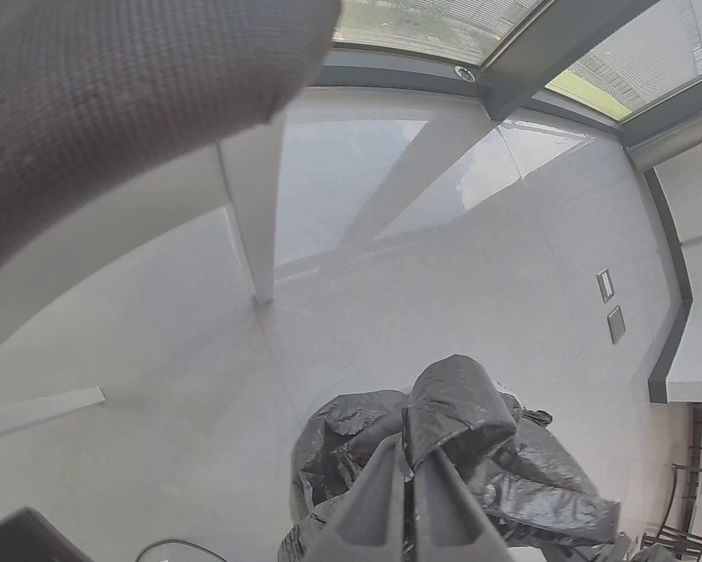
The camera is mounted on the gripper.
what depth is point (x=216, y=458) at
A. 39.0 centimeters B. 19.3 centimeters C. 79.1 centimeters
A.
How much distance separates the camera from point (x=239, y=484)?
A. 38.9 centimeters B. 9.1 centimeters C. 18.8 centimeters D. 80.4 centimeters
A.
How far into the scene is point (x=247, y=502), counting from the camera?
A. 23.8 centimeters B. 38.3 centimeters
B.
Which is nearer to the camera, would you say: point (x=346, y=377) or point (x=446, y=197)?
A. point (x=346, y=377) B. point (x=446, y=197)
A.
